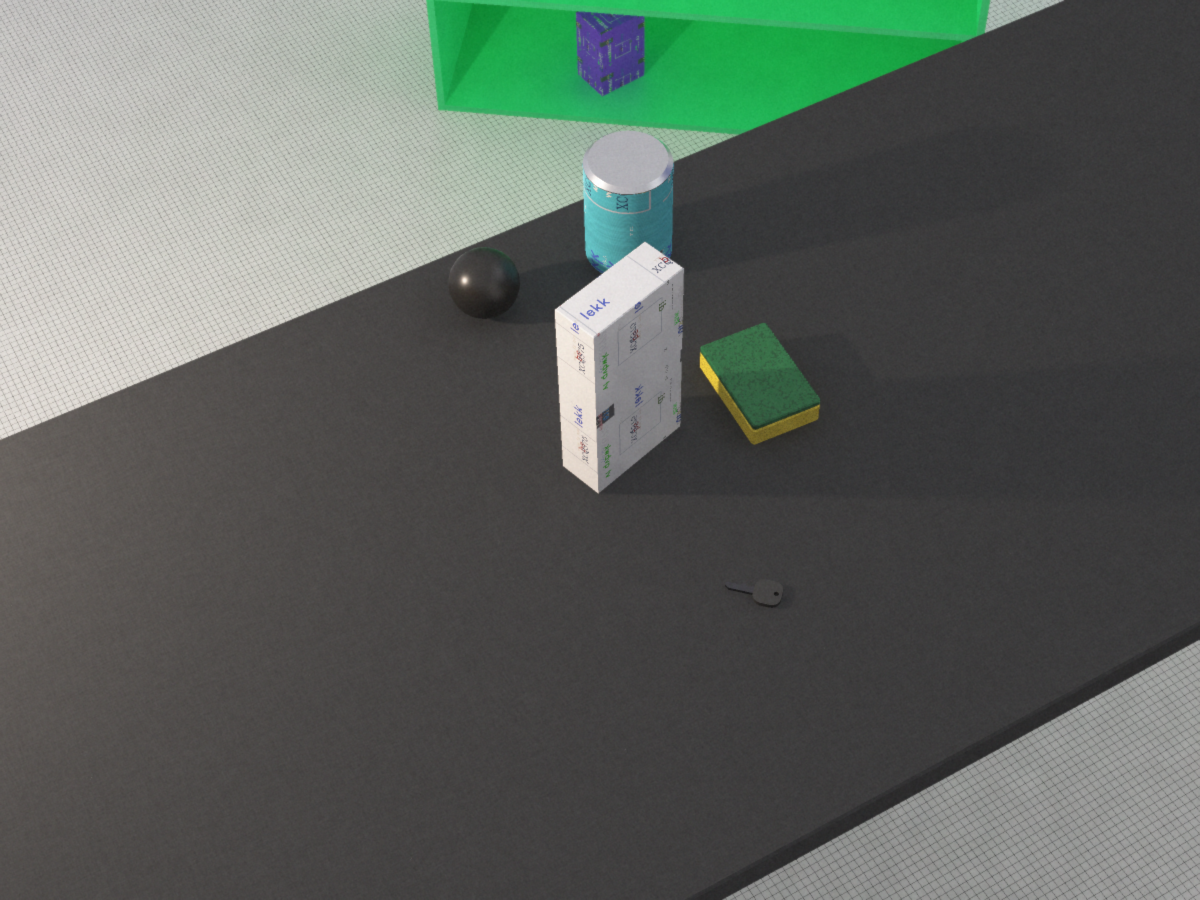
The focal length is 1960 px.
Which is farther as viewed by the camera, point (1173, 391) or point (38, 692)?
point (1173, 391)

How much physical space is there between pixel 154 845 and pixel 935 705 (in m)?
0.56

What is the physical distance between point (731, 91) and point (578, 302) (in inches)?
60.64

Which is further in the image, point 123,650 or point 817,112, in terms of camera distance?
point 817,112

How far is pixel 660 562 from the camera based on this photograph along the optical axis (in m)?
1.49

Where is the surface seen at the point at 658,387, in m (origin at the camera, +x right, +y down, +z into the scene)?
(0.045, -0.048, 1.501)

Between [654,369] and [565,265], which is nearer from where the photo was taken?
[654,369]

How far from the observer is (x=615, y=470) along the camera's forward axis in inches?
60.12

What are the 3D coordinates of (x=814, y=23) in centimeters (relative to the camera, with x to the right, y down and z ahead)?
(29.0, -57.6, 265.2)

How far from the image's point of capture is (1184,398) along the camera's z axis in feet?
5.17

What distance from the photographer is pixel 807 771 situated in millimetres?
1376

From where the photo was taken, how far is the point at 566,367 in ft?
4.72

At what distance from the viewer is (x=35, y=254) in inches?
106.62

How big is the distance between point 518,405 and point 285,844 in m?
0.41

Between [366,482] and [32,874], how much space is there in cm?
38.9

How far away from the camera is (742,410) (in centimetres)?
154.5

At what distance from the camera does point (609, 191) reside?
1583mm
